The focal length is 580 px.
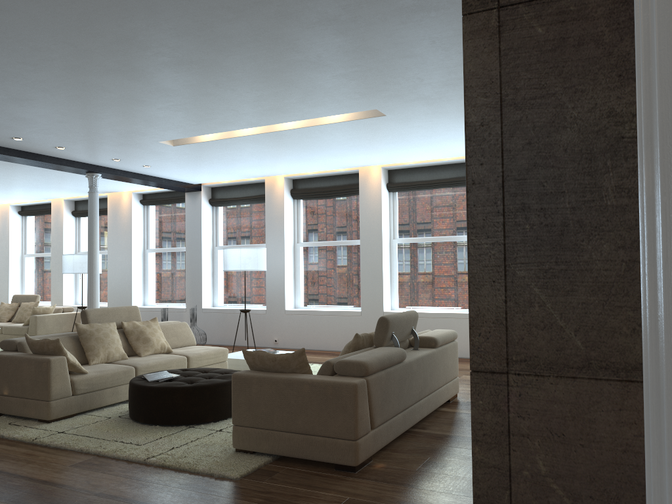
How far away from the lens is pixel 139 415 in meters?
5.03

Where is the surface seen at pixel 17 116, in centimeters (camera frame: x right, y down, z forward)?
(-335, -143, 613)

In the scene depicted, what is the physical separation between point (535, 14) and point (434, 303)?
7.91 metres

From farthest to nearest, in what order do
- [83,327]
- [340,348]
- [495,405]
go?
1. [340,348]
2. [83,327]
3. [495,405]

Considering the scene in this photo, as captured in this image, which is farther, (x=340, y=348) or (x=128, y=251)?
(x=128, y=251)

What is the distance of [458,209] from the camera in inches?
361

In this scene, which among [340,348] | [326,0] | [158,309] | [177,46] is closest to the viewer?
[326,0]

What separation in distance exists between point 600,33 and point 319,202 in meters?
8.88

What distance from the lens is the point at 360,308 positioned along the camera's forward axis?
9843mm

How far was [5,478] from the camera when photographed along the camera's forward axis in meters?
3.77

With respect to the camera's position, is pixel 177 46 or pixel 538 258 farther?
pixel 177 46

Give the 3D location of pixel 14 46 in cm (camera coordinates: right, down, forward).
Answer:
(-236, -151, 428)

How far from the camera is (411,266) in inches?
373

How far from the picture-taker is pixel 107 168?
9055mm

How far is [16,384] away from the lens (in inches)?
208

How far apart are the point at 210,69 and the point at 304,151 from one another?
3365 mm

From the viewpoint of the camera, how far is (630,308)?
1.45 meters

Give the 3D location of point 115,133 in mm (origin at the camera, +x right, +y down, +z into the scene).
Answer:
(-2616, -1408, 6916)

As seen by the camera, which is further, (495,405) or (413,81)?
(413,81)

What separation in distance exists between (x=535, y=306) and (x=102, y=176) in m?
8.89

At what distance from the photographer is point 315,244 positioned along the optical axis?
33.7 feet

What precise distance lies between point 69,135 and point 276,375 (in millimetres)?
4596

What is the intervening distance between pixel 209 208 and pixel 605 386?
1030 centimetres
